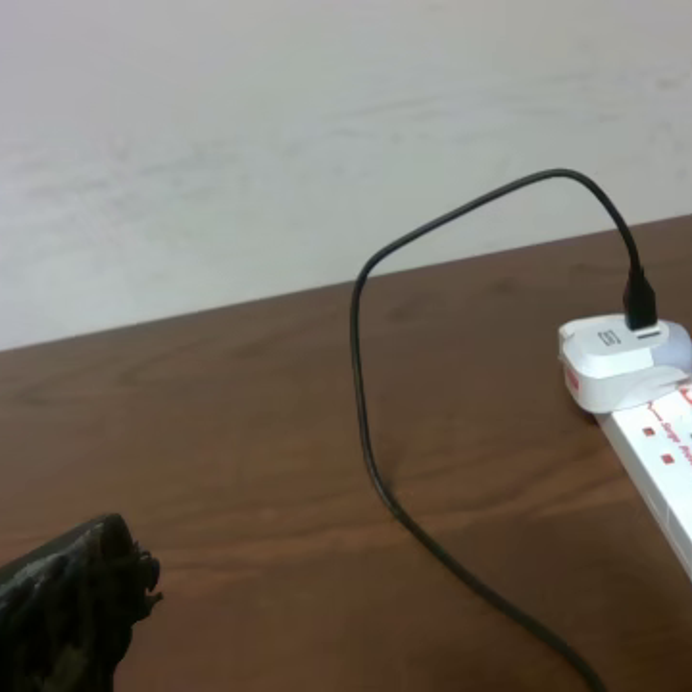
Q: If someone blew on the charger seen at (614, 364) from the side facing the middle of the photo, which way would it drift in the image, left or right?
A: right
Q: Turning the photo upside down by flipping it top to bottom, on which side would the charger seen at (614, 364) appear, right or left?
A: right
